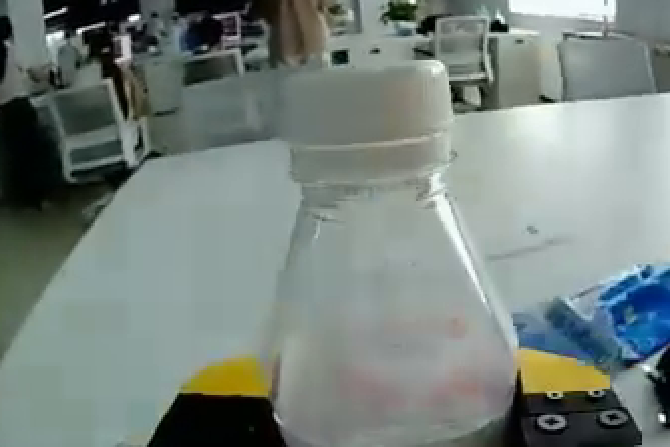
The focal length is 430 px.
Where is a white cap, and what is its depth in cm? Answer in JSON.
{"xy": [355, 123], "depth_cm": 6.8}
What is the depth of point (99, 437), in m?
0.247
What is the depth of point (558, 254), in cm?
48.4
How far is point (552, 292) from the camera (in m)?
0.422
